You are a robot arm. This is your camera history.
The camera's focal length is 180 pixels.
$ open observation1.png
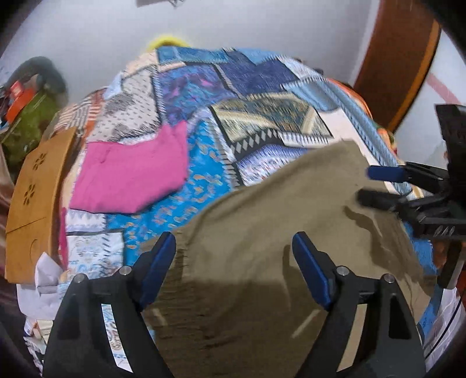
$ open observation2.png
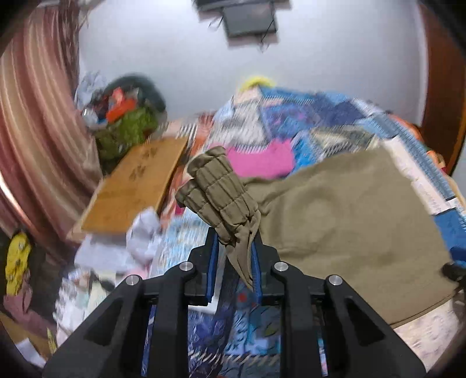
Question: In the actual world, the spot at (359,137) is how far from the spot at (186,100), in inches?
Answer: 57.7 inches

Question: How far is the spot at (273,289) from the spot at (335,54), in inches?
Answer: 70.8 inches

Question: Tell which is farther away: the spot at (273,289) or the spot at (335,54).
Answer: the spot at (335,54)

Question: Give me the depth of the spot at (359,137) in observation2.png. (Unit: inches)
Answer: 15.2 inches

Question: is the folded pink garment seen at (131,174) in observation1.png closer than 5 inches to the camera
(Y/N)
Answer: N

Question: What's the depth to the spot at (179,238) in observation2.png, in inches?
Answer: 11.7 inches

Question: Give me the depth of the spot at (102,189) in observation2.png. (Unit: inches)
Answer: 22.5 inches

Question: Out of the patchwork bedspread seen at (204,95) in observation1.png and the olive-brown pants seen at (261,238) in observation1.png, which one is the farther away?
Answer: the patchwork bedspread

